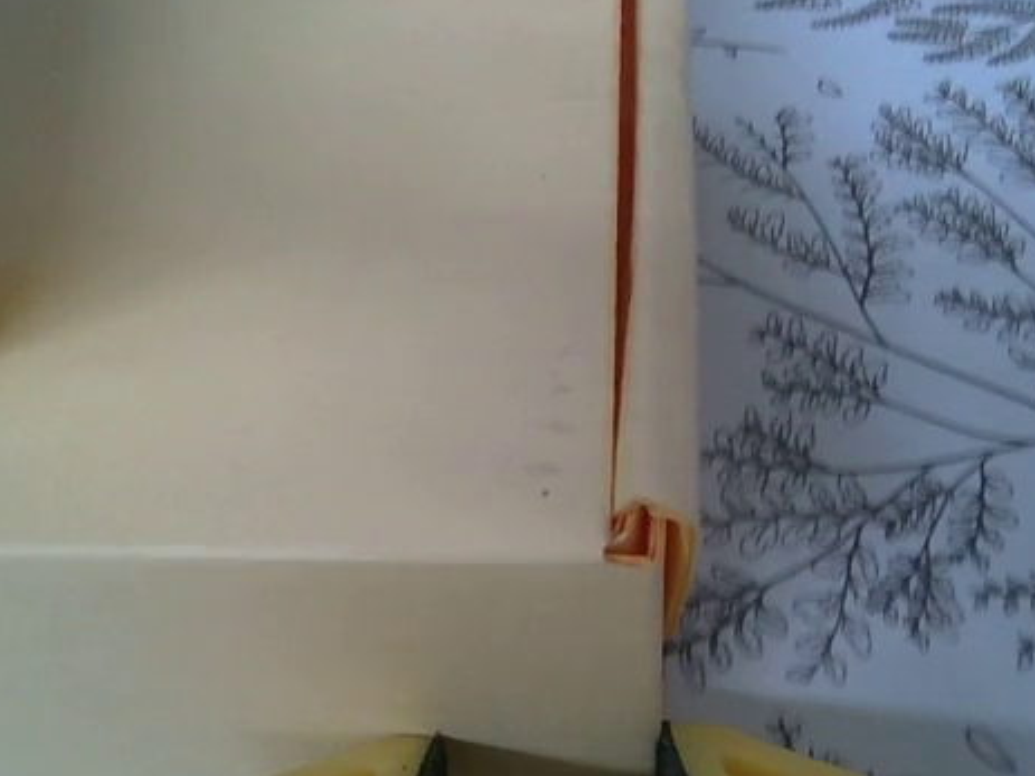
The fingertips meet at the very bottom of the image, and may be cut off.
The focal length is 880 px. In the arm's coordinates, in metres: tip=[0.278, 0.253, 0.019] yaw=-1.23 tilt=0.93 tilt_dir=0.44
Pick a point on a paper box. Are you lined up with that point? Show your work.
Paper box: at (300, 459)
Spot straight below the gripper: (545, 770)
Error right in the image ≈ -0.017 m
Error up in the image ≈ 0.022 m
Image right, in the arm's axes = (cos(yaw), sin(yaw)) = (cos(-1.23), sin(-1.23)) = (0.334, -0.942)
Image up, in the arm's axes = (-sin(yaw), cos(yaw)) = (0.942, 0.334)
Move = error right · image right + error up · image up = -0.017 · (0.334, -0.942) + 0.022 · (0.942, 0.334) = (0.015, 0.023) m
Target = tip + move = (0.278, 0.253) + (0.015, 0.023) = (0.293, 0.276) m
Length of the move = √(0.015² + 0.023²) = 0.027 m
Lined up (within 0.02 m)? 0.027 ≥ 0.02, so no
